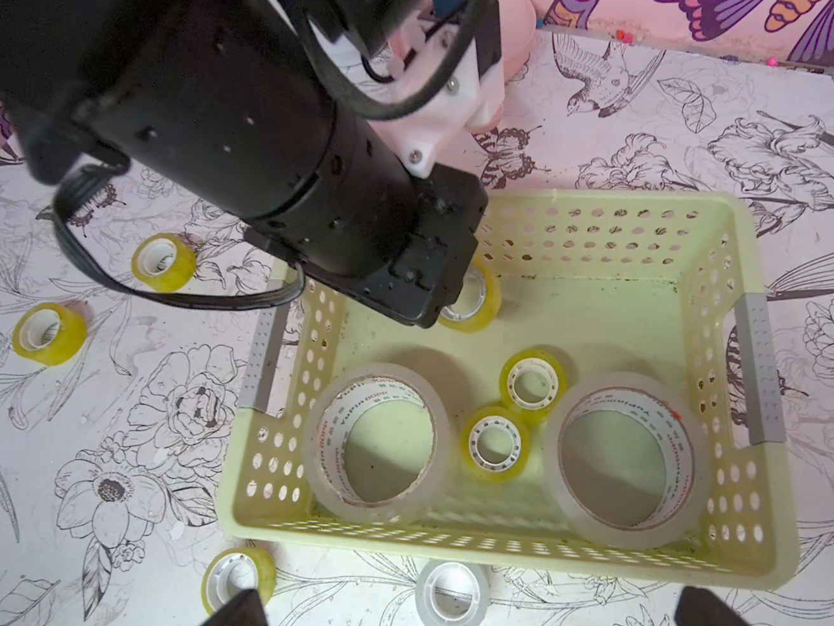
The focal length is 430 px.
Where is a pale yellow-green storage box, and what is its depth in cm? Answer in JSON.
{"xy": [625, 273], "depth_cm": 34.1}
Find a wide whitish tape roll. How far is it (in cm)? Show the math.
Position in the image: (634, 396)
Endpoints: (544, 463), (701, 458)
Size in the image = √((701 - 544)² + (463 - 458)²) = 157 px
Physical size ≈ 9.2 cm
Distance from the camera = focal length · physical size / size in the image = 430 · 9.2 / 157 = 25.2 cm
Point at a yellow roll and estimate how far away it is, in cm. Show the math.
Position in the image: (48, 337)
Endpoints: (20, 320), (79, 349)
Size in the image = √((79 - 20)² + (349 - 320)²) = 66 px
Physical size ≈ 5.5 cm
Distance from the camera = focal length · physical size / size in the image = 430 · 5.5 / 66 = 35.8 cm
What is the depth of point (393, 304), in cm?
19.6
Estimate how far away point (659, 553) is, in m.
0.266
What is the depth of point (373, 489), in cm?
31.0
